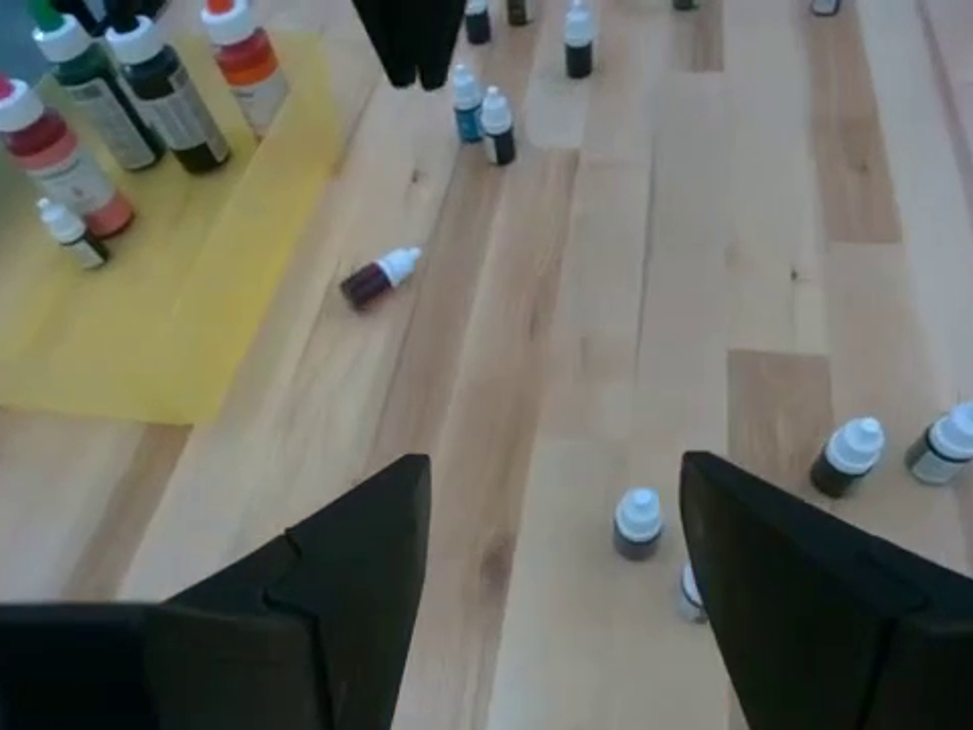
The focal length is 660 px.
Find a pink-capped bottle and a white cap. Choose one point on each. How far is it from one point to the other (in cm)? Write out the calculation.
Pink-capped bottle: at (39, 140), depth ≈ 36.6 cm
White cap: at (854, 447), depth ≈ 24.6 cm
Offset in the image plane ≈ 42.4 cm
Depth offset = 36.6 − 24.6 = 12.0 cm
Total distance = √(offset in the image plane² + depth offset²) = √(42.4² + 12.0²) = 44.1 cm
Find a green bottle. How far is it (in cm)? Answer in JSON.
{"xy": [84, 69], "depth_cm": 40.1}
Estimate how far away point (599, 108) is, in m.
0.43
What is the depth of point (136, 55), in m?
0.38
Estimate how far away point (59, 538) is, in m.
0.31
